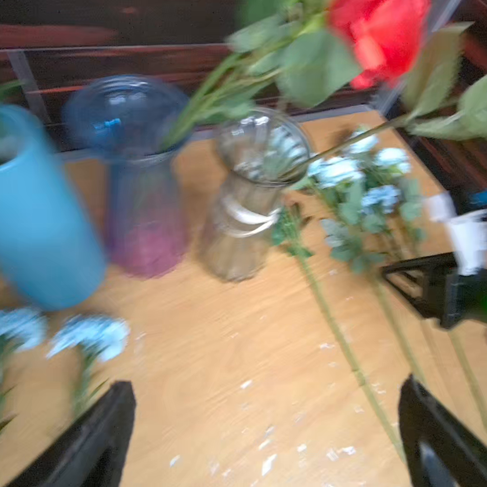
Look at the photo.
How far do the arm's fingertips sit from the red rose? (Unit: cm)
18.3 cm

